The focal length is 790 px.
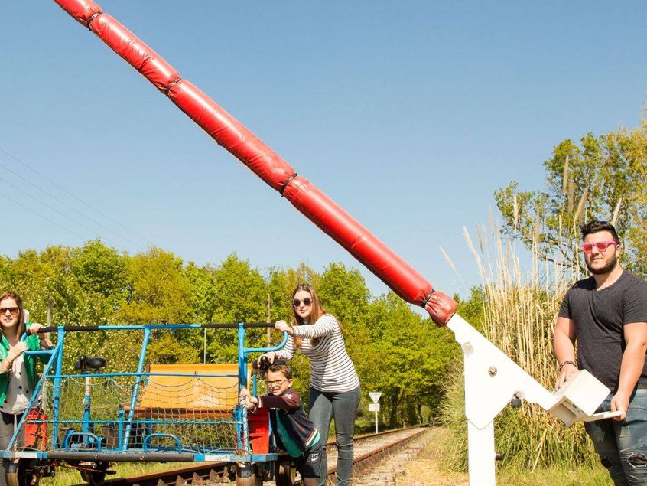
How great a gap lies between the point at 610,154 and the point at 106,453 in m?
29.5

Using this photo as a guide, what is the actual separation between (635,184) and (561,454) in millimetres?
13723

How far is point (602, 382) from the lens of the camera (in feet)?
14.5

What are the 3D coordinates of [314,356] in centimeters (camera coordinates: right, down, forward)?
(-8, 93, 656)

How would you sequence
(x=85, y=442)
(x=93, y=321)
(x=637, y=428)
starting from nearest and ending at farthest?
(x=637, y=428) < (x=85, y=442) < (x=93, y=321)

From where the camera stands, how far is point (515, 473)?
9.00m

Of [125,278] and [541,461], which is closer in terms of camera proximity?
[541,461]

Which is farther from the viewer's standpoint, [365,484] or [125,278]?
[125,278]

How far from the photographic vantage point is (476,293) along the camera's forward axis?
11344 mm

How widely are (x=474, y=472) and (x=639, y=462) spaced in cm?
90

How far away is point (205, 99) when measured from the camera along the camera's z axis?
18.3 ft

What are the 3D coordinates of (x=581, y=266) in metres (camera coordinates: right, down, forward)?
(3.35, 0.30, 10.49)

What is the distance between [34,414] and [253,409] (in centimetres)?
187

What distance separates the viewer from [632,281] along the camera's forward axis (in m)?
4.37

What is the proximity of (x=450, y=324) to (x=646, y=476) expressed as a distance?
4.41 feet

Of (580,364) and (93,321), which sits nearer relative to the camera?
(580,364)

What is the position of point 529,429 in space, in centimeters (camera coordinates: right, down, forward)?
(236, 214, 932)

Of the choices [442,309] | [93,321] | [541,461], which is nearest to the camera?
[442,309]

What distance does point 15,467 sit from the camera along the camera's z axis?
5755 mm

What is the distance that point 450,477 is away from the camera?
9827 millimetres

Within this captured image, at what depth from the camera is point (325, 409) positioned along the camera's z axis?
21.7 ft

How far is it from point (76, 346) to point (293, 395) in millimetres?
14388

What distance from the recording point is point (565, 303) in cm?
475
